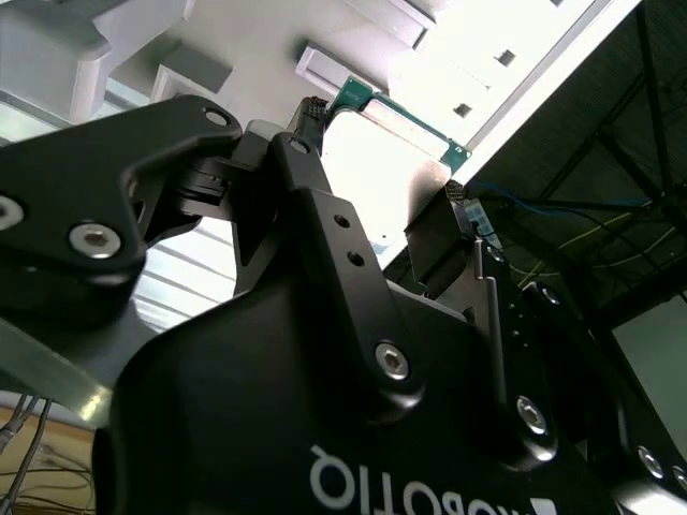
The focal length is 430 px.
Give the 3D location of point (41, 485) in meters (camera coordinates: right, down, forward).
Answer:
(-0.767, 0.587, 1.076)

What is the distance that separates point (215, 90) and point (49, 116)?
0.481ft

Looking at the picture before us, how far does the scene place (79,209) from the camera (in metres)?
0.066

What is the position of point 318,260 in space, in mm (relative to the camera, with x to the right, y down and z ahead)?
(-4, 1, 82)

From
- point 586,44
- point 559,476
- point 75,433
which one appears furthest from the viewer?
point 75,433

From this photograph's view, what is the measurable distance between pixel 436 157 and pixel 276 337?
9.4 centimetres

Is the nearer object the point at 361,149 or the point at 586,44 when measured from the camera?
the point at 361,149

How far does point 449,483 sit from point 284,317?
0.038m

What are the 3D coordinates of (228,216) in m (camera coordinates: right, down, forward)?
(-0.030, -0.011, 0.114)

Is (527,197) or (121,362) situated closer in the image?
(121,362)

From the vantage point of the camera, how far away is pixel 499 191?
1225 mm

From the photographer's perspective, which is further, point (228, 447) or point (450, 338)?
point (450, 338)

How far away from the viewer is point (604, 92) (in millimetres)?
1022

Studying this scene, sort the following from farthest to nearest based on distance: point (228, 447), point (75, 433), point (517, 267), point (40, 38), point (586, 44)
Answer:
point (517, 267) > point (75, 433) > point (586, 44) > point (40, 38) > point (228, 447)

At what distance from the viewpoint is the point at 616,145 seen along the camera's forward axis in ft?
3.478

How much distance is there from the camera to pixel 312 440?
0.061 m

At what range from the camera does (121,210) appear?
0.230 ft

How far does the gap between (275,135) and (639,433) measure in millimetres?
113

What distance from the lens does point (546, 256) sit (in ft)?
4.469

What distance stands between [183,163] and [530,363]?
8.8 centimetres

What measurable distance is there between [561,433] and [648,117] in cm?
128.2

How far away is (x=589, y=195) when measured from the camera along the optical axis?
1227mm

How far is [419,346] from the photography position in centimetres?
8.6
